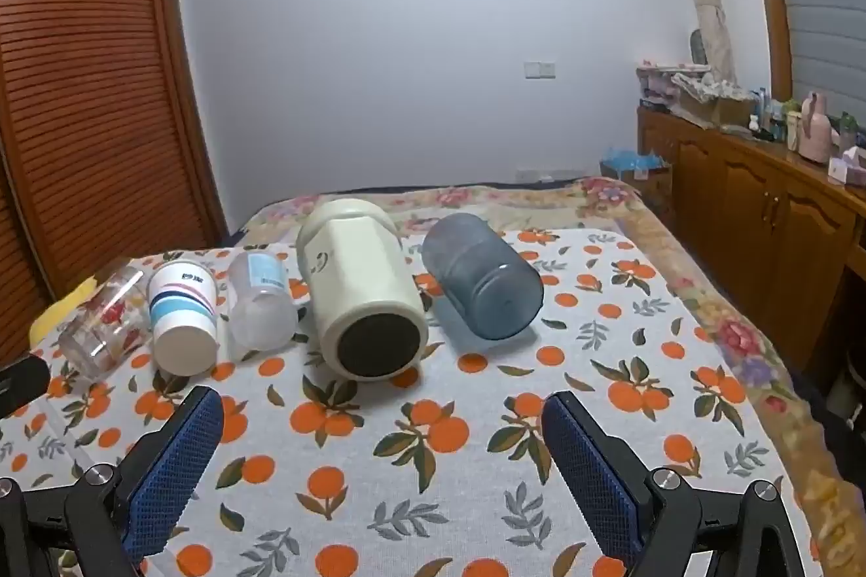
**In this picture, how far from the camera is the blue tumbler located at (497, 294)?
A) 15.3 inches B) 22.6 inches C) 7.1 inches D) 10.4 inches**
D

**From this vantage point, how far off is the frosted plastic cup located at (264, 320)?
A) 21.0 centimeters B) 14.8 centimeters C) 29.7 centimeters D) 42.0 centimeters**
C

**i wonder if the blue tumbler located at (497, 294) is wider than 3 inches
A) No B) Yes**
A

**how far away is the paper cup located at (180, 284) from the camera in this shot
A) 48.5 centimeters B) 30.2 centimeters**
B

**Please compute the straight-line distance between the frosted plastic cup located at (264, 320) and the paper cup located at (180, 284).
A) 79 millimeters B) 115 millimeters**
A

